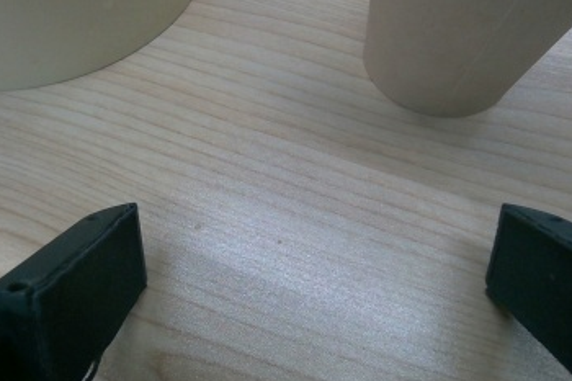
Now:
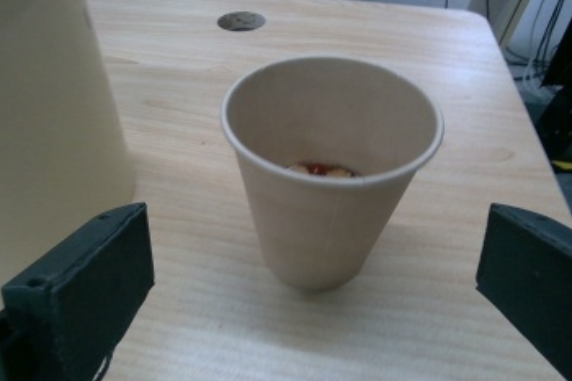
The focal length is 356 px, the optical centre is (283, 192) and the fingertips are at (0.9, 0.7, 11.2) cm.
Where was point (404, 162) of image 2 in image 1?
out of view
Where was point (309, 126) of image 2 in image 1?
out of view
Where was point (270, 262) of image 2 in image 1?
[375, 77]
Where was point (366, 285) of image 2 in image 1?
[506, 120]
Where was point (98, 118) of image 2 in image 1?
out of view
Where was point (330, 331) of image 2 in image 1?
[452, 164]
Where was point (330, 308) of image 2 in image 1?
[453, 138]
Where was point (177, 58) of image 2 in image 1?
out of view
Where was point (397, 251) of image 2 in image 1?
[556, 86]
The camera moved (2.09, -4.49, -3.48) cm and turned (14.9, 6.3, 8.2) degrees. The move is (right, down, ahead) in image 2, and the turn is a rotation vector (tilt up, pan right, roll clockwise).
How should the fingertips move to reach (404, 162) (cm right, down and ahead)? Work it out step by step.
Same point in image 1: out of view, so can't triangulate
Estimated depth ~ 14.5 cm
Right of the camera = (x - centre x) * depth / focal length = (404 - 283) * 14.5 / 356 = 4.9 cm
Down from the camera = (y - centre y) * depth / focal length = (162 - 192) * 14.5 / 356 = -1.2 cm
Offset = (right, down, depth) - fingertips = (4.9, -1.2, 14.5) - (0.9, 0.7, 11.2) = (4.0, -1.9, 3.3) cm
Is that point where the fingertips would close? no
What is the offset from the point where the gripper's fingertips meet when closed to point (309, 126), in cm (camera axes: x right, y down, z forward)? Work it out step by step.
Same point in image 1: out of view, so can't triangulate
Estimated depth ~ 16.9 cm
Right of the camera = (x - centre x) * depth / focal length = (309 - 283) * 16.9 / 356 = 1.2 cm
Down from the camera = (y - centre y) * depth / focal length = (126 - 192) * 16.9 / 356 = -3.1 cm
Offset = (right, down, depth) - fingertips = (1.2, -3.1, 16.9) - (0.9, 0.7, 11.2) = (0.3, -3.8, 5.7) cm
Is that point where the fingertips would close? no
